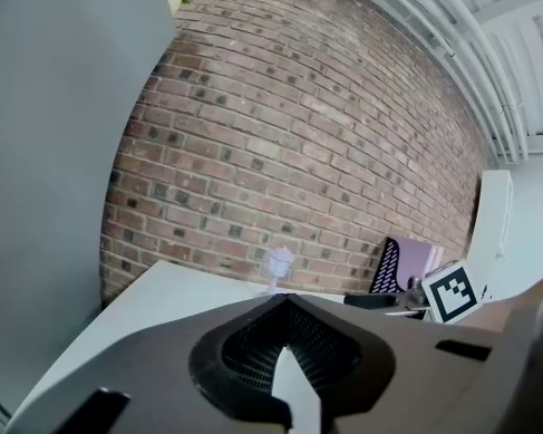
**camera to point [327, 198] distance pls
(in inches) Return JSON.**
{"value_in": 24.2}

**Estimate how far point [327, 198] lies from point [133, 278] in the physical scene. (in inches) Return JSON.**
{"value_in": 31.3}

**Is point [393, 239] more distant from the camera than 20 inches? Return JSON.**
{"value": true}

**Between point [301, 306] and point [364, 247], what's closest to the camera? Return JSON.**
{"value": "point [301, 306]"}

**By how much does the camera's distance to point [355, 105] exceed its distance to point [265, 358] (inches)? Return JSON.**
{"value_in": 19.6}

